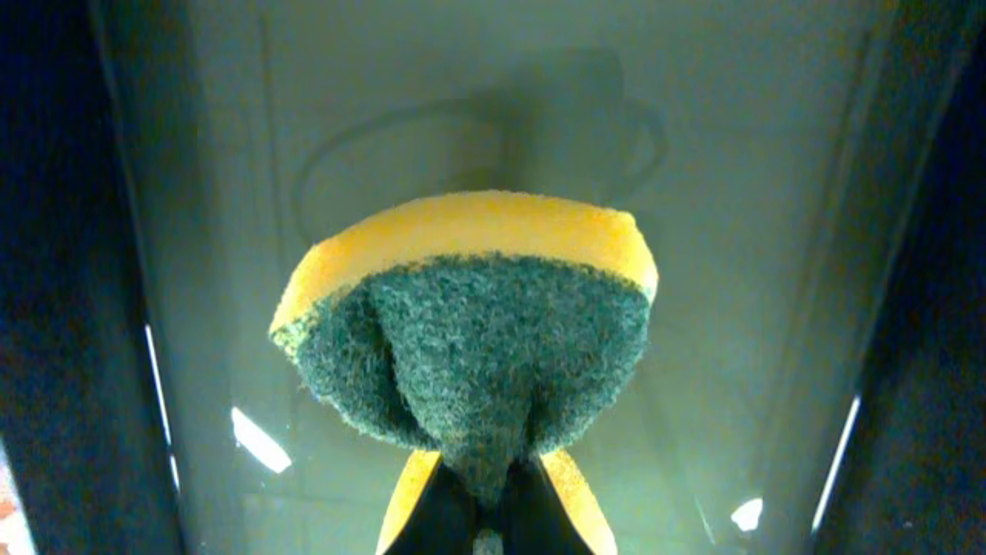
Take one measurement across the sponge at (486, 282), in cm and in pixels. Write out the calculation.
Physical span ≈ 4.7 cm
Edge pixels: (391, 442), (538, 196)
Span in pixels = √((538 - 391)² + (442 - 196)²) = 287 px
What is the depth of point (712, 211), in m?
0.109
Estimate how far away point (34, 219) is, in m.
0.099
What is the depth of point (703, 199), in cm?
10.9
